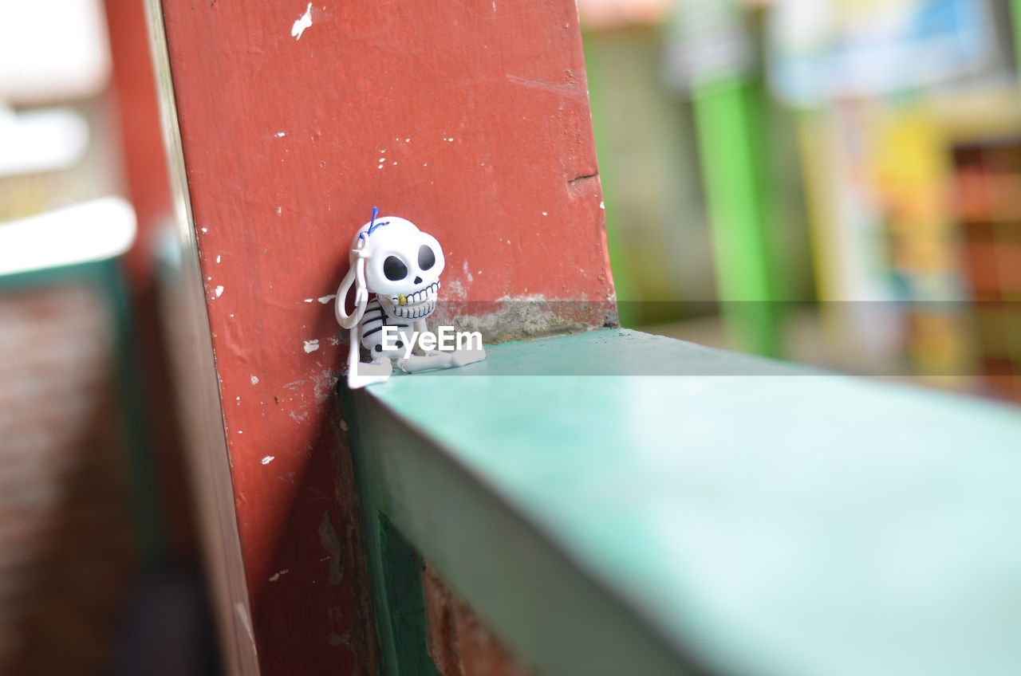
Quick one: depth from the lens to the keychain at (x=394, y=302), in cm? It's about 45.9 centimeters away.
